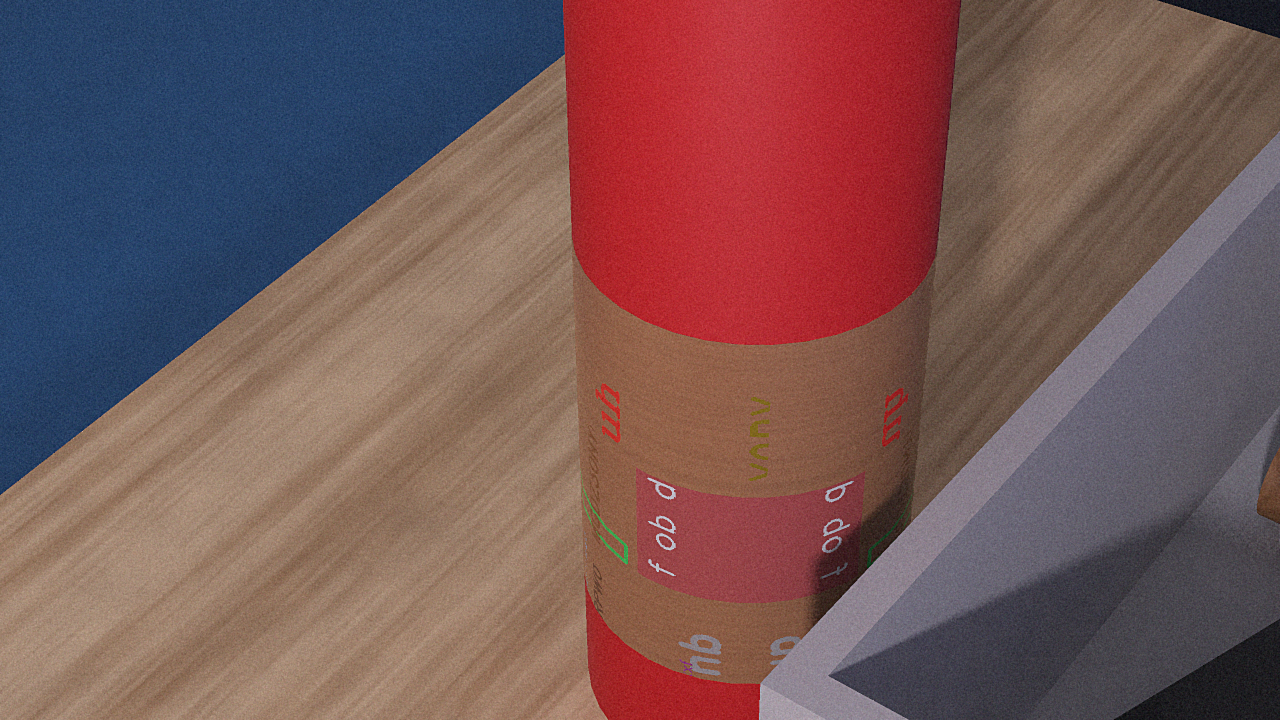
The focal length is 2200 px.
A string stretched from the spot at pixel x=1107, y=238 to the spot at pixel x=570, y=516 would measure 23 cm.
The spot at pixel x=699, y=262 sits 48 cm from the camera.
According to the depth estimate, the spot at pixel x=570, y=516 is 68 cm from the camera.
